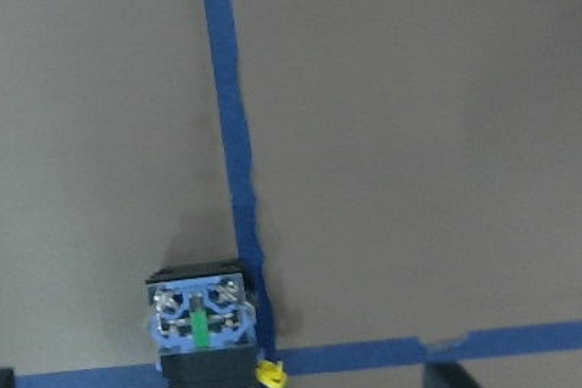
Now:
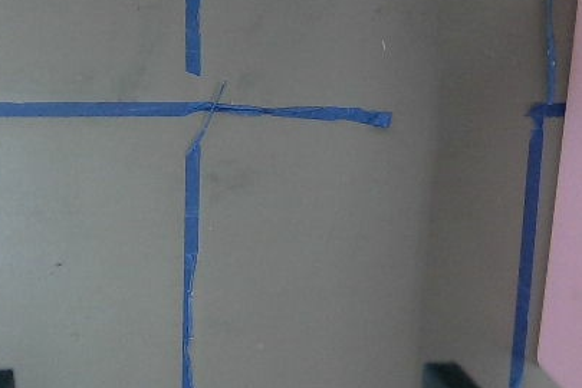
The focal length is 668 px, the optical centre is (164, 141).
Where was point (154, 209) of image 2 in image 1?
out of view
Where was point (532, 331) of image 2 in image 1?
out of view
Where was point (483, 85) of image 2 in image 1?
out of view
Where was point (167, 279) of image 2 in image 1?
out of view
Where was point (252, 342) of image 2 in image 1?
out of view
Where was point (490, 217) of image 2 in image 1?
out of view
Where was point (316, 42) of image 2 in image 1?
out of view
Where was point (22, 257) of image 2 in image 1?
out of view
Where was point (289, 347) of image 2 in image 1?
out of view
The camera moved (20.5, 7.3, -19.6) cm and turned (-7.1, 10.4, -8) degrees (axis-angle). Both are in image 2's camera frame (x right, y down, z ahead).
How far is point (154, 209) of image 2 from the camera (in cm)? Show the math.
Match in image 1: out of view, so can't triangulate
Depth by eye ≈ 45.8 cm
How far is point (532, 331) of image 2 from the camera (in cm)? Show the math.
Match in image 1: out of view, so can't triangulate
Depth by eye ≈ 47.2 cm
